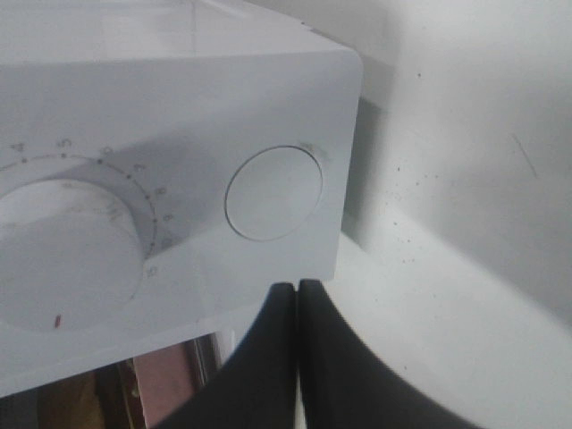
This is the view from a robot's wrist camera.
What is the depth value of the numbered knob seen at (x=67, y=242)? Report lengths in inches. 4.1 in
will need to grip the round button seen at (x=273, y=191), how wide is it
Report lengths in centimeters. 3.6 cm
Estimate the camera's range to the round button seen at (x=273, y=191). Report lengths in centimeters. 14.5 cm
